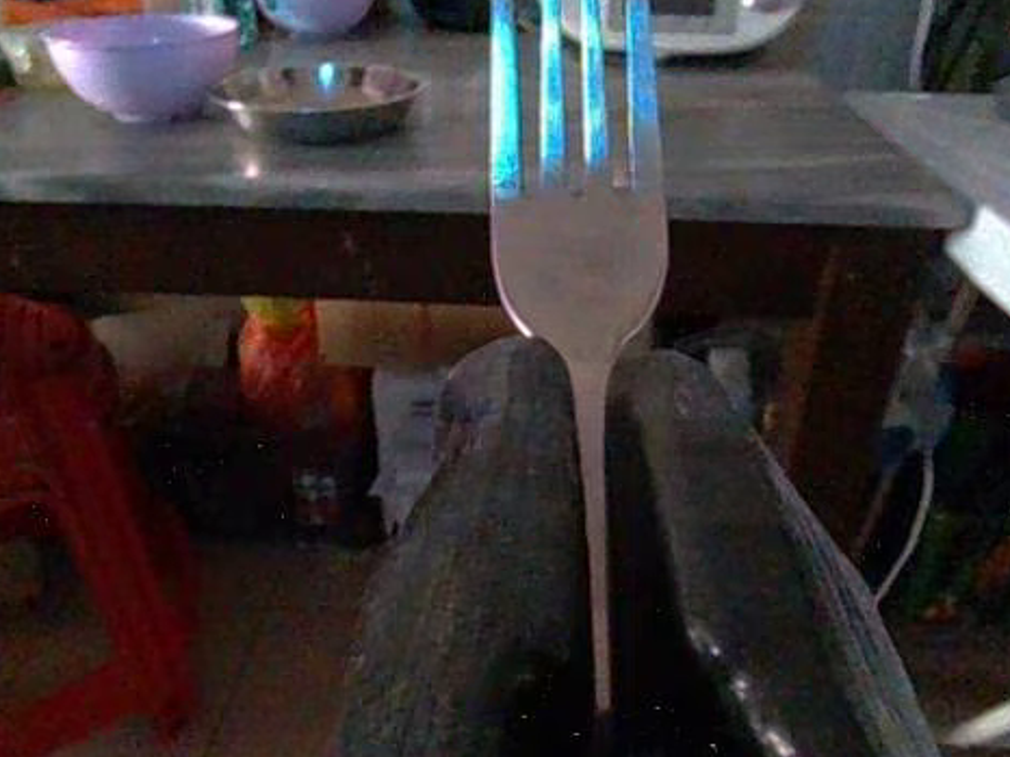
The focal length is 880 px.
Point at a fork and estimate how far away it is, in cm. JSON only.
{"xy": [579, 244], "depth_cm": 11.3}
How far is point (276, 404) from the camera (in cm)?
119.8
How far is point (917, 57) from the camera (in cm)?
100.7
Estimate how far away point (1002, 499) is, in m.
0.980
